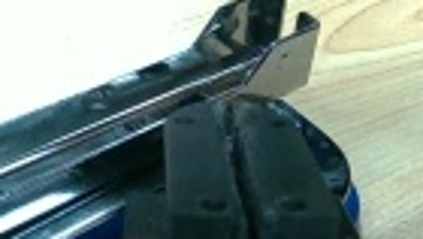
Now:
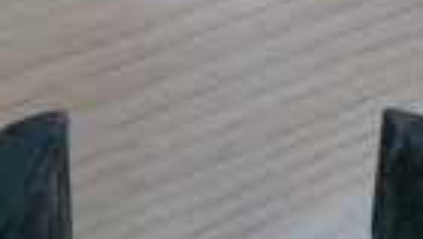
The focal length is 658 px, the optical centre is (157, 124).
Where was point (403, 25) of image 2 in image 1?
out of view
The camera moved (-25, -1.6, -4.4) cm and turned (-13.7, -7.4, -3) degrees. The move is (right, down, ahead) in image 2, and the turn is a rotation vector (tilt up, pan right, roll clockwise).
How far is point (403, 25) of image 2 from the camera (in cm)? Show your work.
Same point in image 1: out of view, so can't triangulate
Depth ~ 20.5 cm
